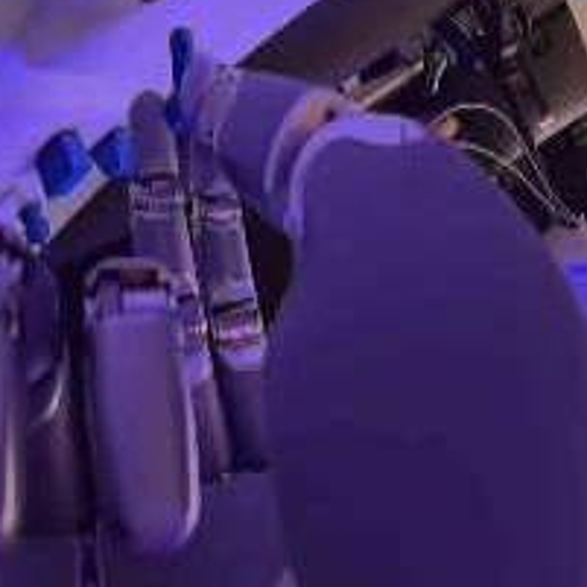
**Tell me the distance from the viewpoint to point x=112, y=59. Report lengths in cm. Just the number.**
13.4

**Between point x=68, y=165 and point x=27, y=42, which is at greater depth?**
point x=68, y=165

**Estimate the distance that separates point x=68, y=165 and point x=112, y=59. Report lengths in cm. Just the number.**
4.3

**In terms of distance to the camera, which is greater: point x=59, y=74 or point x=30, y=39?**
point x=59, y=74

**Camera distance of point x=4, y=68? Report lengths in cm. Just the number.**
9.6

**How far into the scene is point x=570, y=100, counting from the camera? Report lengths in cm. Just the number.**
118.4

